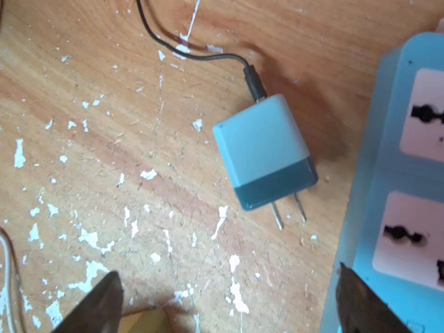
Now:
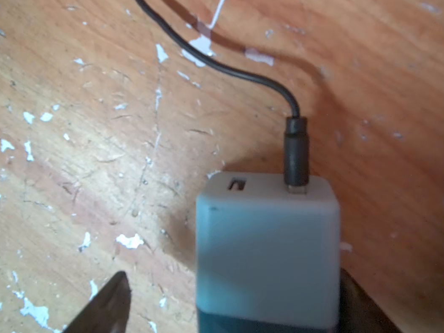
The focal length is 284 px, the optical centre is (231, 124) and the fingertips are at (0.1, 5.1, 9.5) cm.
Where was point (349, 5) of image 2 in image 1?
[259, 15]
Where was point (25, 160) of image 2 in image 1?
[83, 132]
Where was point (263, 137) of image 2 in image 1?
[222, 94]
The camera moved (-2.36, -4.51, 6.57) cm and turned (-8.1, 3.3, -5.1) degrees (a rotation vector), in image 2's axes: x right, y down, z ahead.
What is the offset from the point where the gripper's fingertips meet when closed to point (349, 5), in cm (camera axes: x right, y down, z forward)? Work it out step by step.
Match in image 1: (259, 15)
Lens distortion: small
Without the rotation = (259, 15) rotated by (8.1, -3.3, 5.1) degrees = (256, -31)
Shift in x = 256 - 349 = -93 px
Pixels from centre = 256 - 231 = 25 px
Depth = (focal length × move right - pixels from centre × move ahead) / shift = (284 × (-2.36) - 25 × 6.57) / (-93) = (-670.24 - 164.25) / (-93) = -834.49 / (-93) = 9.0 cm
Right of the camera ≈ 3.7 cm
Down from the camera ≈ -3.5 cm
From the fingertips = (right, down, depth) - fingertips = (3.7, -3.5, 9.0) - (0.1, 5.1, 9.5) = (3.6, -8.6, -0.5) cm
Between the fingers? no
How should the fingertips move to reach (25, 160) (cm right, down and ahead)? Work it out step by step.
Match in image 1: (83, 132)
Lens distortion: small
Without the rotation = (83, 132) rotated by (8.1, -3.3, 5.1) degrees = (62, 77)
Shift in y = 77 - 160 = -83 px
Pixels from centre = 77 - 124 = -47 px
Depth = (focal length × move down - pixels from centre × move ahead) / shift = (284 × (-4.51) - (-47) × 6.57) / (-83) = (-1280.84 - (-308.79)) / (-83) = -972.05 / (-83) = 11.7 cm
Right of the camera = (x - centre x) × depth / focal length = (25 - 231) × 11.7 / 284 = -8.5 cm
Down from the camera = (y - centre y) × depth / focal length = (160 - 124) × 11.7 / 284 = 1.5 cm
From the fingertips = (right, down, depth) - fingertips = (-8.5, 1.5, 11.7) - (0.1, 5.1, 9.5) = (-8.6, -3.6, 2.2) cm
Between the fingers? no
